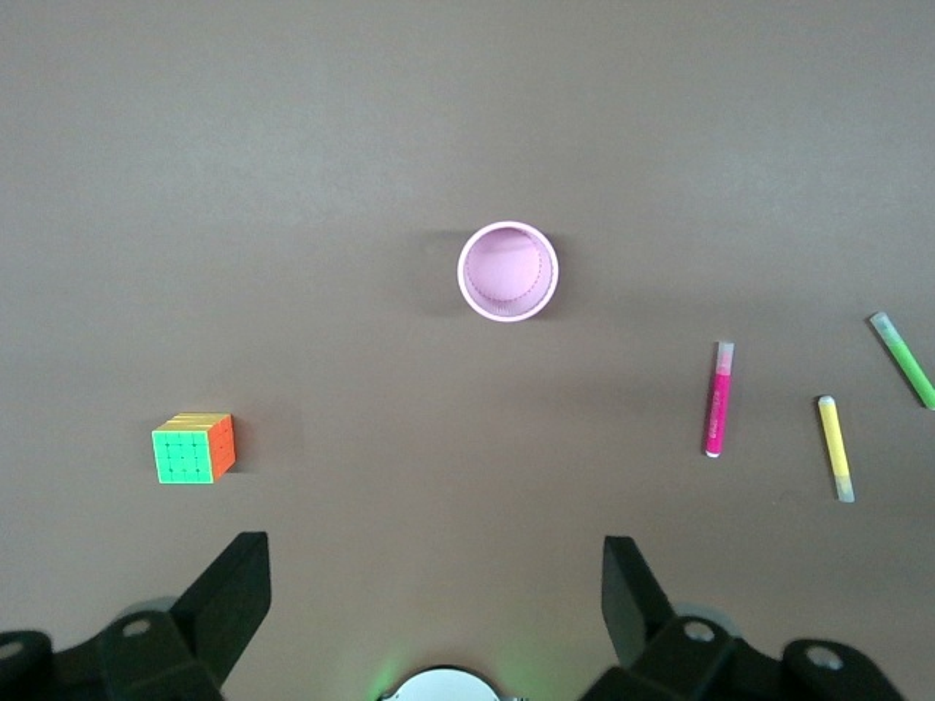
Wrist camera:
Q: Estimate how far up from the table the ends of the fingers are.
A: 46.0 cm
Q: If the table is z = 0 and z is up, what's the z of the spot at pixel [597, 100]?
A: 0.0 cm
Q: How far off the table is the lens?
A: 60.6 cm
